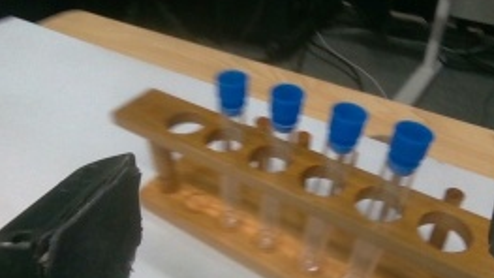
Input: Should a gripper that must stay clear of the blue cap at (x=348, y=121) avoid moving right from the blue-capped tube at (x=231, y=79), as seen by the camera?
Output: yes
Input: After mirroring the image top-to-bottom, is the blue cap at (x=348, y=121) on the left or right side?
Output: right
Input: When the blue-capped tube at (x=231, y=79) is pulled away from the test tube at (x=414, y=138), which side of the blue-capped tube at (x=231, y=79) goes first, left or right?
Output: left
